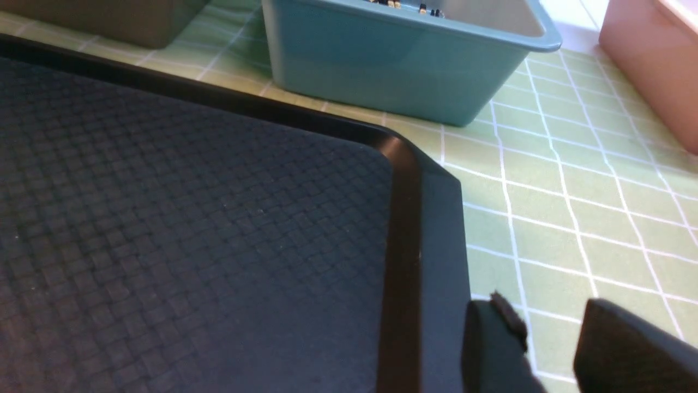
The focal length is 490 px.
The distance from the camera to the spot at pixel (316, 65) is 37.6 centimeters.
Depth-wise, of the spot at pixel (164, 169) and the spot at pixel (167, 69), the nearer is the spot at pixel (164, 169).
Along the camera's viewing axis, the spot at pixel (367, 35) is 34.7 centimeters out.
